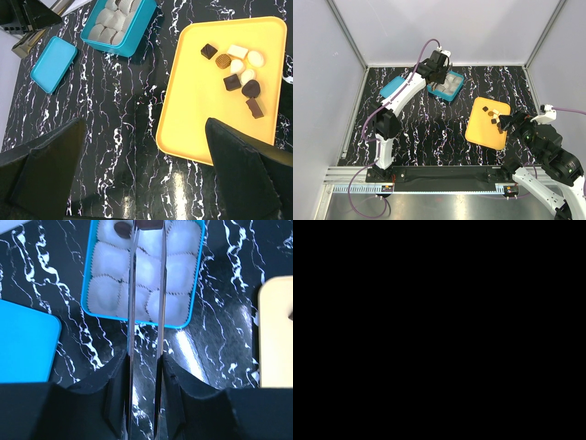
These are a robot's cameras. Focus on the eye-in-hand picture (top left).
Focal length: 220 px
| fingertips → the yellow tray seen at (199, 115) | 315 mm |
